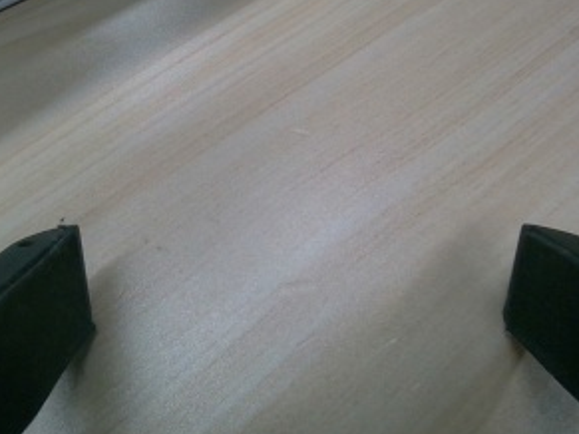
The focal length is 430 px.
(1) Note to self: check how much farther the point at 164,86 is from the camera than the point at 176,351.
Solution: The point at 164,86 is 0.032 meters farther back.
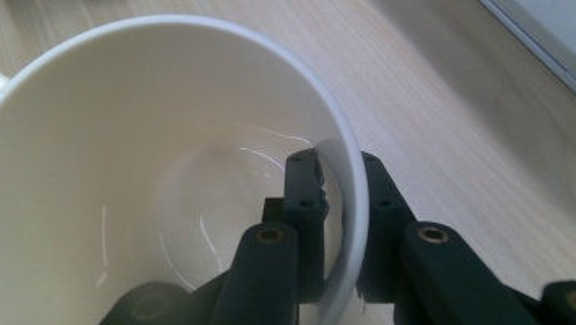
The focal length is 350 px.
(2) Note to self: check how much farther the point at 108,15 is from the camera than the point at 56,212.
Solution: The point at 108,15 is 0.095 meters farther back.
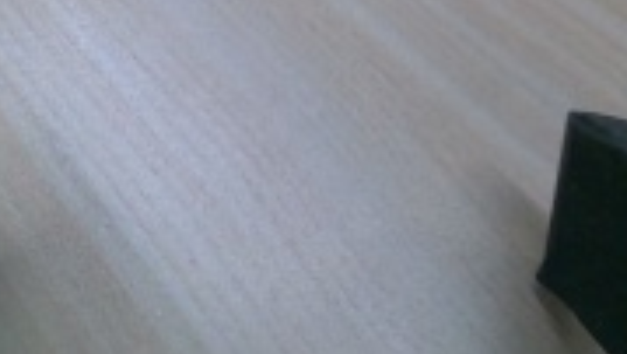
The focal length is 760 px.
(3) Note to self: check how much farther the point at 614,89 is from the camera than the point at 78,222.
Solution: The point at 614,89 is 0.021 meters farther back.
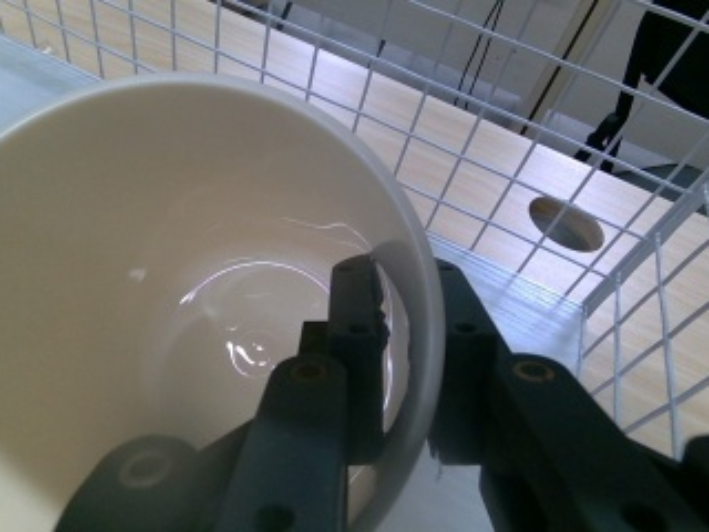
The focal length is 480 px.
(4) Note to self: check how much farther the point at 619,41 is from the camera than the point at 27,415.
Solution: The point at 619,41 is 1.405 meters farther back.
